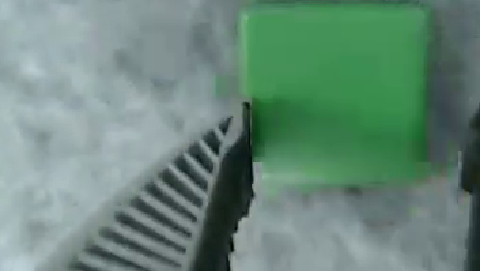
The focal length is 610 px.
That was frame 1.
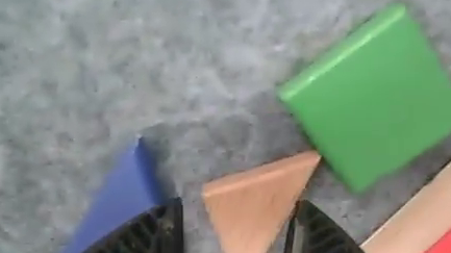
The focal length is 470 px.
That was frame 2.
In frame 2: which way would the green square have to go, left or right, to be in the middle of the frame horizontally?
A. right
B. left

B. left

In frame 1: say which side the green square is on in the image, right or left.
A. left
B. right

B. right

